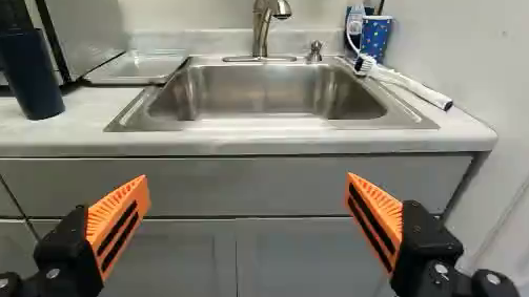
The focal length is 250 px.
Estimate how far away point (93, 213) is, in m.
0.132
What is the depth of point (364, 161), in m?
0.429
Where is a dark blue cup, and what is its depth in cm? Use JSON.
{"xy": [27, 75], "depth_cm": 43.0}
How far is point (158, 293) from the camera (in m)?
0.593
